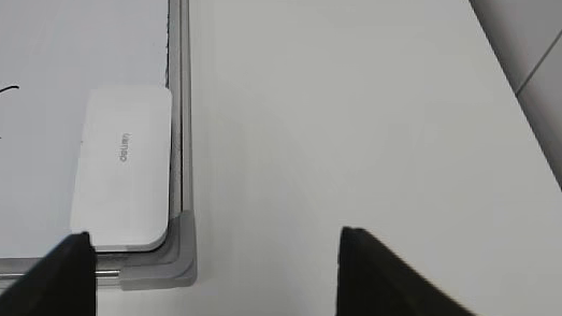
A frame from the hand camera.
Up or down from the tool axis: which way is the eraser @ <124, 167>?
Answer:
down
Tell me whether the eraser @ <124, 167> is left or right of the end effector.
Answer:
left
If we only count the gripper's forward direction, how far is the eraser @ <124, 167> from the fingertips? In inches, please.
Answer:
8.7
